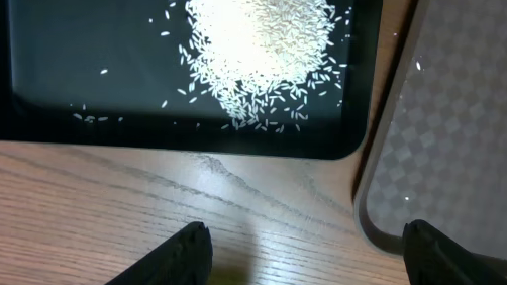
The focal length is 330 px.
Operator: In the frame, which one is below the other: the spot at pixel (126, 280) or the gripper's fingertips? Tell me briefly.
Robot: The spot at pixel (126, 280) appears below the gripper's fingertips in the frame.
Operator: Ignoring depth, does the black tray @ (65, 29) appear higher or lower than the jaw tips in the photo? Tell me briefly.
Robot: The black tray @ (65, 29) is higher in the photo.
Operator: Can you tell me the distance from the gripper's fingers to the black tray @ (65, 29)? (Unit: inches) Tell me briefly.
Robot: Right now, the black tray @ (65, 29) is 9.7 inches from the gripper tips.
